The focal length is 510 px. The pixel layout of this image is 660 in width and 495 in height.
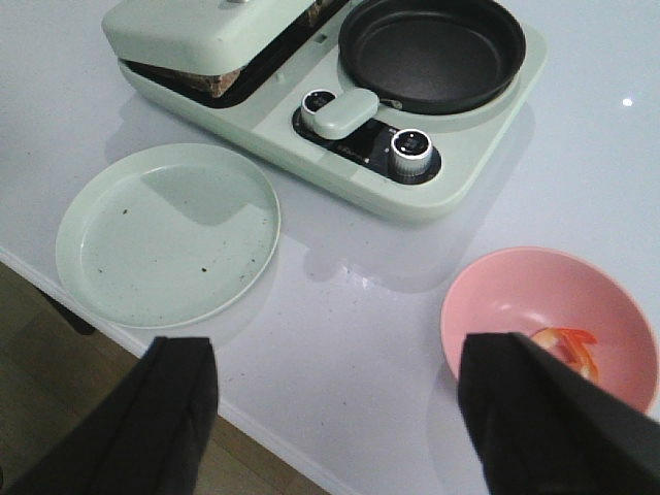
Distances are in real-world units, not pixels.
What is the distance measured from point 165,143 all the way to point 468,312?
334 mm

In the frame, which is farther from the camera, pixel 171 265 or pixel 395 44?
pixel 395 44

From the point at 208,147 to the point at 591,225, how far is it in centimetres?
34.8

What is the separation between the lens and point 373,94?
1.331 ft

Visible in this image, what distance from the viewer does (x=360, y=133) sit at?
42.5 cm

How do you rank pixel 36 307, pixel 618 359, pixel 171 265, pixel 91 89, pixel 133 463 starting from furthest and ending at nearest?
pixel 36 307 → pixel 91 89 → pixel 171 265 → pixel 618 359 → pixel 133 463

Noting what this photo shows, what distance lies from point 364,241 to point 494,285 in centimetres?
11.6

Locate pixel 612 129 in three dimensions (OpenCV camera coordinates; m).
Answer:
(0.280, -0.105, 0.504)

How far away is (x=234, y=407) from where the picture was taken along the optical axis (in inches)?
14.38

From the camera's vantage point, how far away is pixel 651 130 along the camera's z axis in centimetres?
50.2

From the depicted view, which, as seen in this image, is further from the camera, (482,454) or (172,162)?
(172,162)

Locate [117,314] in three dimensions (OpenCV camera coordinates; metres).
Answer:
(-0.164, 0.061, 0.400)

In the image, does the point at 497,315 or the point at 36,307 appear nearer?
the point at 497,315

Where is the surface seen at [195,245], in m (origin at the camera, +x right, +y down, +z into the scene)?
(-0.113, 0.009, 0.434)

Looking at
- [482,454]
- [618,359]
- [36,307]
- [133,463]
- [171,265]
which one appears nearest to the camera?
[133,463]

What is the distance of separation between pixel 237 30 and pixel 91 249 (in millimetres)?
220

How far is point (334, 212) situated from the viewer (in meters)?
0.454

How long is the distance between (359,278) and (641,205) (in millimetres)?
261

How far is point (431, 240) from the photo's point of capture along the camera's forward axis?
1.435 feet

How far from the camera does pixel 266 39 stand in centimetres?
41.2

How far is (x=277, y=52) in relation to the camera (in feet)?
1.600

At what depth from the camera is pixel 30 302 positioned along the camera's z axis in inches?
52.89

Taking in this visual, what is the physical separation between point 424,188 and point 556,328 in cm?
14.1
